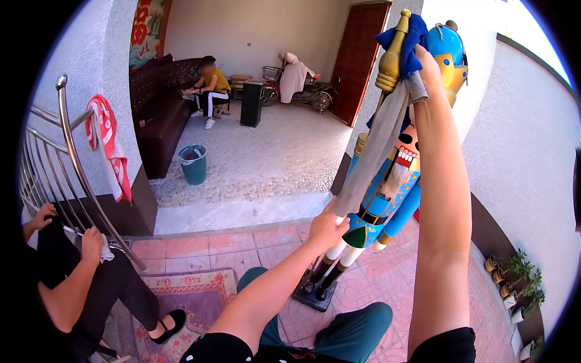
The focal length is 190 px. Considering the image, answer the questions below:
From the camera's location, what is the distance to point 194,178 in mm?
1252

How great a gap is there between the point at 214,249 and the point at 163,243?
36.1cm

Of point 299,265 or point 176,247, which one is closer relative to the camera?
point 299,265

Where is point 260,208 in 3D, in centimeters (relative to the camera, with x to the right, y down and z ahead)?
(-31.9, 14.6, 132.6)

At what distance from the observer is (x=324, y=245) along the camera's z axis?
404mm

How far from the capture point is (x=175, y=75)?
7.275ft

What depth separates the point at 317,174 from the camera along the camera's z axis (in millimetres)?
1806

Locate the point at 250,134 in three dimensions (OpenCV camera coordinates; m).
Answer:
(-0.657, -0.654, 2.150)

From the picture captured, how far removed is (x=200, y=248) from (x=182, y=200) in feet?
1.534

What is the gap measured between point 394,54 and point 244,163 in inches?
65.84

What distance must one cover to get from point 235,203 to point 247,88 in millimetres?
1521

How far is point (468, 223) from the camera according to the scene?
0.183 metres

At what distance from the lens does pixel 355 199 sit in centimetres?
34.8

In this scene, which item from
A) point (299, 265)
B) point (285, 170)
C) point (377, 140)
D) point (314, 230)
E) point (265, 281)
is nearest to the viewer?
point (377, 140)

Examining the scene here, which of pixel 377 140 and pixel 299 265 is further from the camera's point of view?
pixel 299 265

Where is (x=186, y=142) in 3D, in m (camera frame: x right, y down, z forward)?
(-1.336, -0.523, 1.762)

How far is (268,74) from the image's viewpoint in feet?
8.637

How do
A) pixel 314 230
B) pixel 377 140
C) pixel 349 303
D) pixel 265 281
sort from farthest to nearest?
pixel 349 303 > pixel 314 230 > pixel 265 281 > pixel 377 140

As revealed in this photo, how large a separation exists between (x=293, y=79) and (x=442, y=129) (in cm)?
281.0

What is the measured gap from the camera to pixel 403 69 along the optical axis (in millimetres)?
189

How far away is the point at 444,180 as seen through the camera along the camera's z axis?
0.641 ft

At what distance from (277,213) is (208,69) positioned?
2168 millimetres

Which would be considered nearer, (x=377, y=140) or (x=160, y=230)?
(x=377, y=140)
